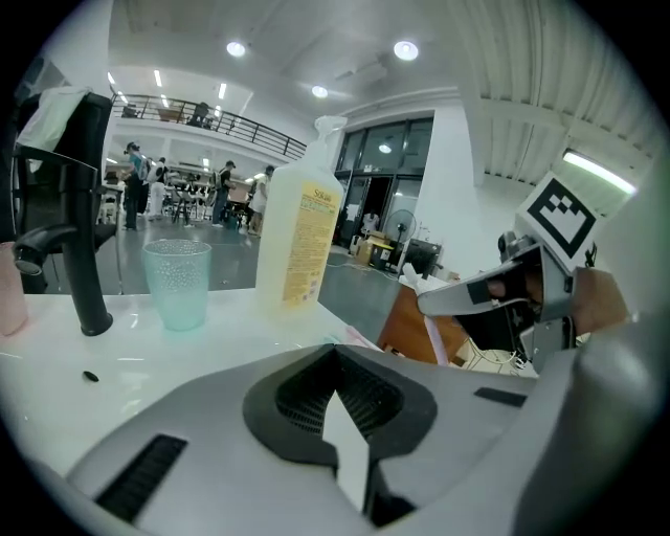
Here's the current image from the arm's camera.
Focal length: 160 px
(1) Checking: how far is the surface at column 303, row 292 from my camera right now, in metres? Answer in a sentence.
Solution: Looking through the camera, the surface at column 303, row 292 is about 0.238 metres away.
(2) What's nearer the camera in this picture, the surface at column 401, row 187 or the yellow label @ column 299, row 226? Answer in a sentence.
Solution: In this photo, of the surface at column 401, row 187 and the yellow label @ column 299, row 226, the one closer to the camera is the yellow label @ column 299, row 226.
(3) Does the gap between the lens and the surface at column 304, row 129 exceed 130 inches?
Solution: yes
